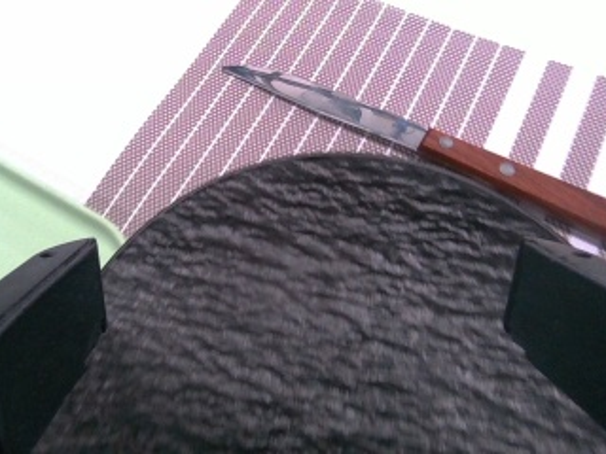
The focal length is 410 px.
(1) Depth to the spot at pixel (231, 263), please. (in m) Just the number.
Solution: 0.158
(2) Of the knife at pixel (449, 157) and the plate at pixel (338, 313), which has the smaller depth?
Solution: plate
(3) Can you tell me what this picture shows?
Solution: A knife with a reddish-brown handle lies on a striped purple-and-white surface behind a large, dark, rough-textured round object, with part of a pale green item at the left.
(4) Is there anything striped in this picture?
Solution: Yes, the purple-and-white surface.
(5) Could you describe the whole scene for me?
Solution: A large, dark, round object with a rippled texture fills the lower part of the view, with a black gripper finger on each side. Behind it, a knife with a reddish-brown riveted handle rests on a striped purple-and-white surface. The edge of something pale green shows at the left, and the background is bright white.
